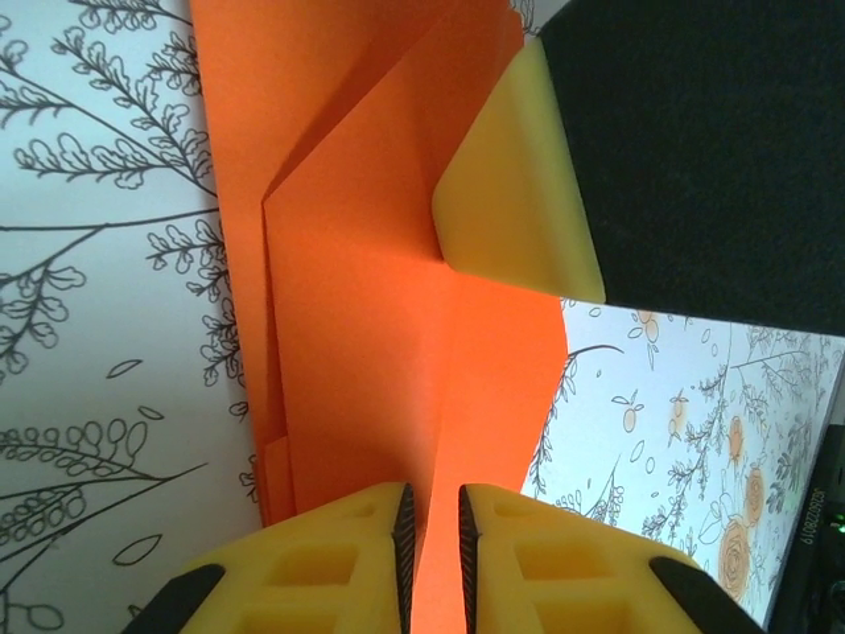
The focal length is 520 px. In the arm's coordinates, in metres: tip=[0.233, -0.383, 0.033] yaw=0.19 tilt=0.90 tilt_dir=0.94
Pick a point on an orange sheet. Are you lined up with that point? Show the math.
Orange sheet: pixel (417, 377)
Going straight down, the gripper lands at: (380, 491)
Offset right in the image ≈ 0.000 m
Offset up in the image ≈ 0.023 m
Image right, in the arm's axes = (cos(yaw), sin(yaw)) = (cos(0.19), sin(0.19)) = (0.982, 0.189)
Image up, in the arm's axes = (-sin(yaw), cos(yaw)) = (-0.189, 0.982)
Move = offset right × image right + offset up × image up = 0.000 × (0.982, 0.189) + 0.023 × (-0.189, 0.982) = (-0.004, 0.023) m
Goal = tip + move = (0.233, -0.383) + (-0.004, 0.023) = (0.229, -0.360) m
Length of the move = √((-0.004)² + 0.023²) = 0.023 m
Lined up (within 0.02 m)? 0.023 ≥ 0.02, so no
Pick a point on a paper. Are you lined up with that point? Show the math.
Paper: pixel (127, 445)
Going straight down, the gripper lands at: (380, 491)
Offset right in the image ≈ -0.047 m
Offset up in the image ≈ 0.013 m
Image right, in the arm's axes = (cos(yaw), sin(yaw)) = (cos(0.19), sin(0.19)) = (0.982, 0.189)
Image up, in the arm's axes = (-sin(yaw), cos(yaw)) = (-0.189, 0.982)
Move = offset right × image right + offset up × image up = -0.047 × (0.982, 0.189) + 0.013 × (-0.189, 0.982) = (-0.049, 0.004) m
Goal = tip + move = (0.233, -0.383) + (-0.049, 0.004) = (0.184, -0.379) m
Length of the move = √((-0.049)² + 0.004²) = 0.049 m
Lined up (within 0.02 m)? 0.049 ≥ 0.02, so no
